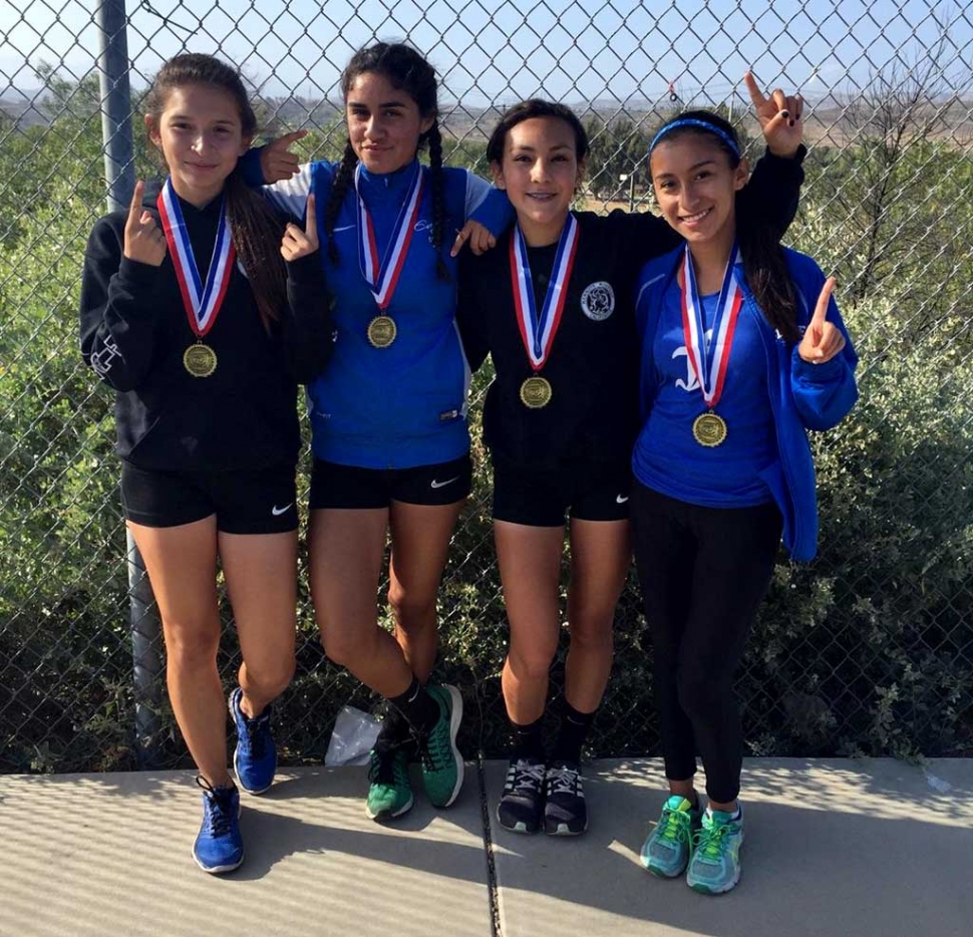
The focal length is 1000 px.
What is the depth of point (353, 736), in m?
3.502
